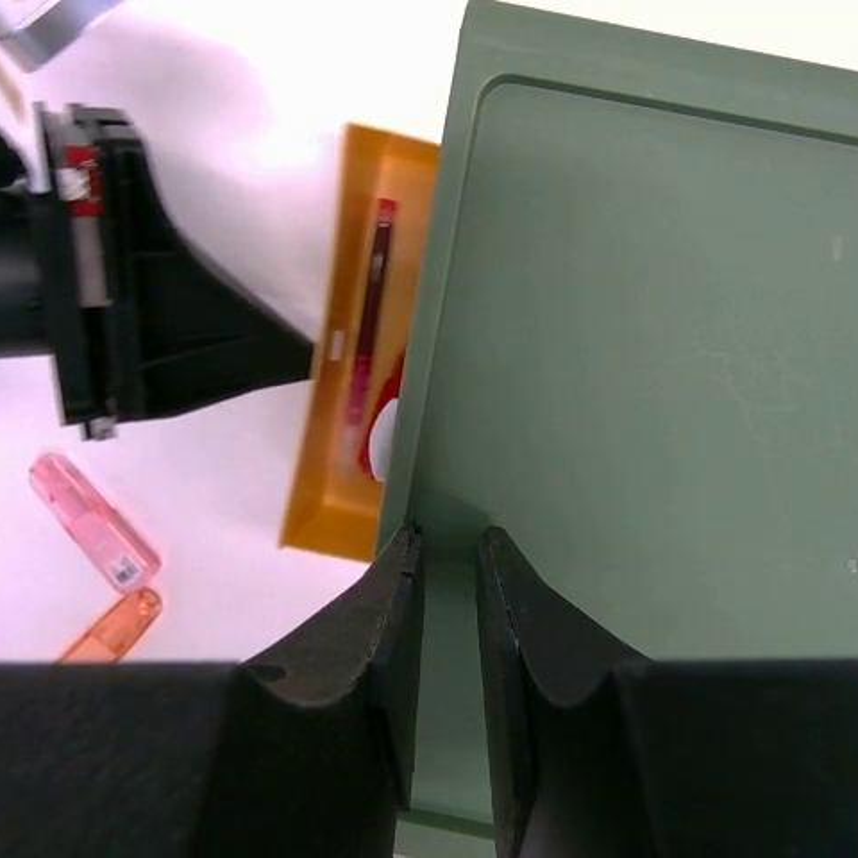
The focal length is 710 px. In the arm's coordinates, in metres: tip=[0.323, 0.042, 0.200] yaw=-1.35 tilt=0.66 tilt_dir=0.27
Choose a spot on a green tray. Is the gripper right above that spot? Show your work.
Green tray: at (712, 361)
Spot straight below the gripper: (448, 538)
Offset right in the image: about 0.054 m
Offset up in the image: about 0.038 m
Image right, in the arm's axes = (cos(yaw), sin(yaw)) = (cos(-1.35), sin(-1.35)) = (0.219, -0.976)
Image up, in the arm's axes = (-sin(yaw), cos(yaw)) = (0.976, 0.219)
Move = offset right * image right + offset up * image up = 0.054 * (0.219, -0.976) + 0.038 * (0.976, 0.219) = (0.049, -0.044) m
New position = tip + move = (0.323, 0.042) + (0.049, -0.044) = (0.372, -0.002) m
Distance to move = sqrt(0.049^2 + (-0.044)^2) = 0.066 m
Lined up (within 0.02 m)? 0.066 >= 0.02, so no
